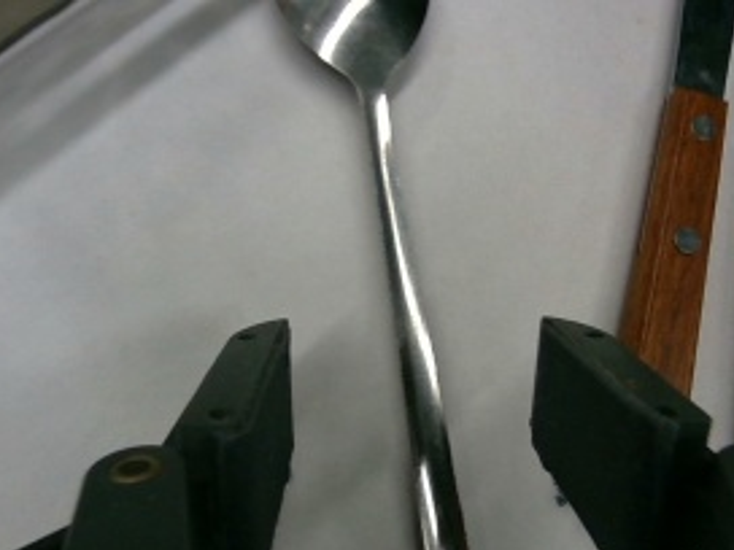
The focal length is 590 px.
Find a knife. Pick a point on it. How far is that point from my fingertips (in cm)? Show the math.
Where the fingertips would meet: pixel (416, 363), depth ≈ 11.4 cm
Knife: pixel (659, 332), depth ≈ 12.3 cm
Ahead = object depth - fingertip depth = 12.3 - 11.4 = 0.9 cm
Right of the fingertips ≈ 5.2 cm
Down from the fingertips ≈ -0.6 cm
Distance = √(ahead² + right² + down²) = √(0.9² + 5.2² + (-0.6)²) = 5.3 cm
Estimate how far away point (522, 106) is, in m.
0.137
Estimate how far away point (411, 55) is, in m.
0.136
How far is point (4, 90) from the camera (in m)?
0.124
